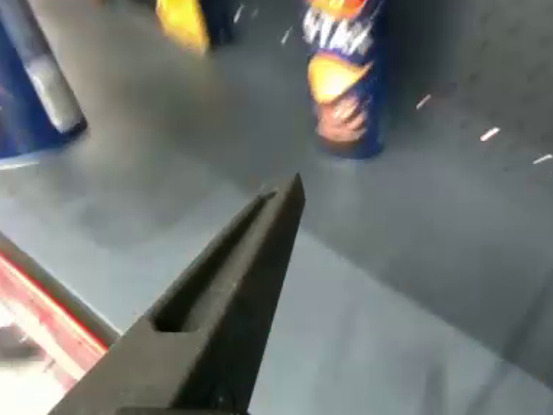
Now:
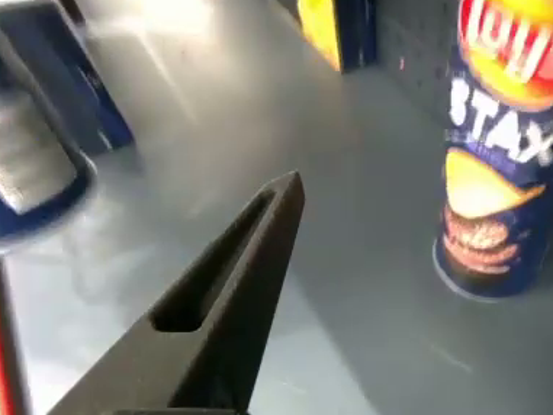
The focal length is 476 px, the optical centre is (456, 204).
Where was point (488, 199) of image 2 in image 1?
[340, 83]
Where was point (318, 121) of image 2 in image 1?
[201, 87]
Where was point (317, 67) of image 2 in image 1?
[183, 57]
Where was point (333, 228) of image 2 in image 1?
[238, 147]
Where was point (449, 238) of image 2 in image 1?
[320, 125]
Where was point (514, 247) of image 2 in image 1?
[364, 112]
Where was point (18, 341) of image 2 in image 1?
[23, 248]
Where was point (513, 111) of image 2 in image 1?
[340, 22]
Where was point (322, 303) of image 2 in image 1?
[247, 188]
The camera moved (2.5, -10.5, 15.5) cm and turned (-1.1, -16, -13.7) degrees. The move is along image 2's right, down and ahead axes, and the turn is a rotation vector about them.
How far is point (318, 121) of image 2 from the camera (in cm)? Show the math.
In image 1: (201, 87)
Lens distortion: small
With the camera's turn undone = (201, 87) rotated by (1.1, 16, 13.7) degrees = (383, 51)
Parallax in y = 51 - 121 = -70 px
Pixels from centre = 51 - 204 = -153 px
Depth = (focal length * move down - pixels from centre * move ahead) / parallax = (476 * (-10.5) - (-153) * 15.5) / (-70) = (-4998 - (-2371.5)) / (-70) = -2626.5 / (-70) = 37.5 cm
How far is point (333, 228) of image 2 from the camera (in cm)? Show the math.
In image 1: (238, 147)
Lens distortion: small
With the camera's turn undone = (238, 147) rotated by (1.1, 16, 13.7) degrees = (401, 111)
Parallax in y = 111 - 228 = -117 px
Pixels from centre = 111 - 204 = -93 px
Depth = (focal length * move down - pixels from centre * move ahead) / parallax = (476 * (-10.5) - (-93) * 15.5) / (-117) = (-4998 - (-1441.5)) / (-117) = -3556.5 / (-117) = 30.4 cm
